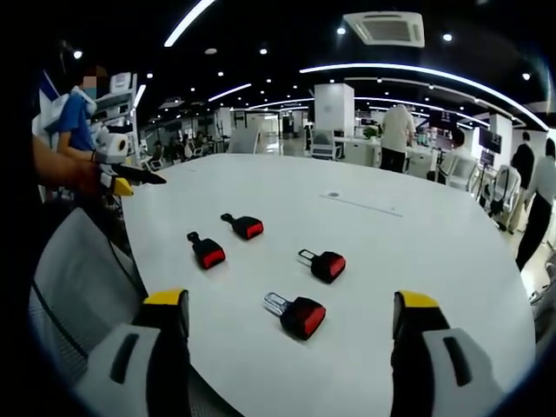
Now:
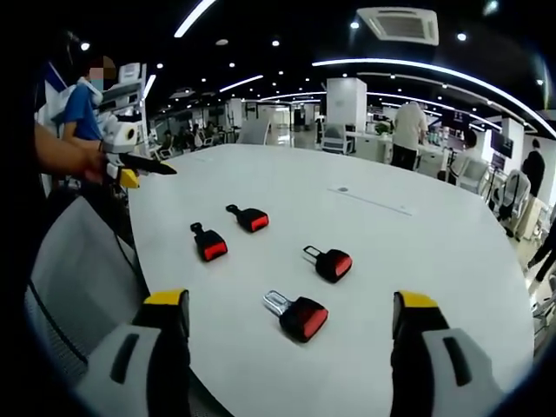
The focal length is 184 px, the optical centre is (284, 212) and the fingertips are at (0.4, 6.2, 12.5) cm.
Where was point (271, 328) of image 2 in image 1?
[272, 328]
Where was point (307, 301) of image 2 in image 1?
[306, 300]
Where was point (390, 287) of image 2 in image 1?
[386, 286]
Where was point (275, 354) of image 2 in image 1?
[278, 353]
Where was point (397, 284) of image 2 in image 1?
[392, 282]
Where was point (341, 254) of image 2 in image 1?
[335, 255]
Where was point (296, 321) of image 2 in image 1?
[295, 321]
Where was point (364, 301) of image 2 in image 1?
[360, 299]
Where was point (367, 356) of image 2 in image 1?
[367, 351]
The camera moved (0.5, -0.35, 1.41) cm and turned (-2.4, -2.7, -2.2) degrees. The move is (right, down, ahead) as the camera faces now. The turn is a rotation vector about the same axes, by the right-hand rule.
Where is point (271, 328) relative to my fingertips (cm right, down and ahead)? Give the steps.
In image 1: (272, 328)
Lens distortion: noticeable, but triangulation still works here
Without the rotation = (272, 328) rotated by (2.4, 2.7, 2.2) degrees = (277, 317)
Parallax in y = 317 - 328 = -11 px
Pixels from centre = 317 - 212 = 105 px
Depth = (focal length · move down - pixels from centre · move ahead) / parallax = (184 · (-0.35) - 105 · 1.41) / (-11) = (-64.4 - 148.05) / (-11) = -212.45 / (-11) = 19.3 cm
Right of the camera ≈ -1.6 cm
Down from the camera ≈ 14.2 cm
From the fingertips = (right, down, depth) - fingertips = (-1.6, 14.2, 19.3) - (0.4, 6.2, 12.5) = (-2.0, 8.0, 6.8) cm
If I closed now, would that point be between the fingertips? no
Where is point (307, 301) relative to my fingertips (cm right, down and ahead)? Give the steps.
In image 1: (306, 300)
Lens distortion: small
Without the rotation = (306, 300) rotated by (2.4, 2.7, 2.2) degrees = (311, 292)
Parallax in y = 292 - 301 = -9 px, too small to triangulate
Depth by eye ≈ 21.3 cm
Right of the camera ≈ 2.9 cm
Down from the camera ≈ 11.2 cm
From the fingertips = (right, down, depth) - fingertips = (2.9, 11.2, 21.3) - (0.4, 6.2, 12.5) = (2.5, 5.0, 8.8) cm
If I closed now, would that point be between the fingertips? no
